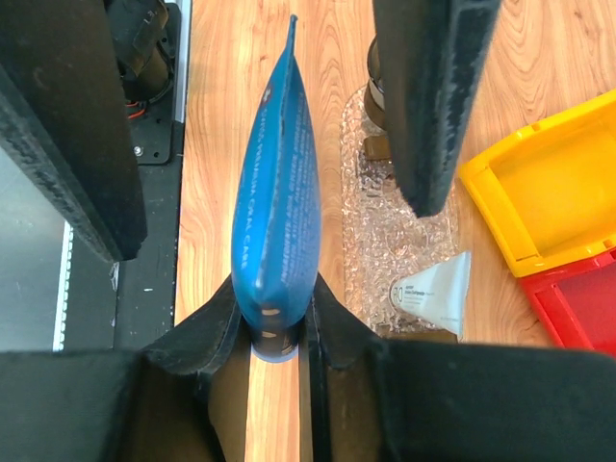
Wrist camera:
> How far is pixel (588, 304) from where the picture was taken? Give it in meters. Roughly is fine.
0.43 m.
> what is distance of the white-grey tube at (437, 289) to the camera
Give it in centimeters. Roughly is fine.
29 cm.
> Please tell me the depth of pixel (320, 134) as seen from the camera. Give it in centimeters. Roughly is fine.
46 cm.
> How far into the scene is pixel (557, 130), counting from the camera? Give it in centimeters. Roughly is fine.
40 cm.
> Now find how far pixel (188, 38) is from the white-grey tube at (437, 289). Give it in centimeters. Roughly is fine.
40 cm.
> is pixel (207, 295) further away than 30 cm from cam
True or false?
True.
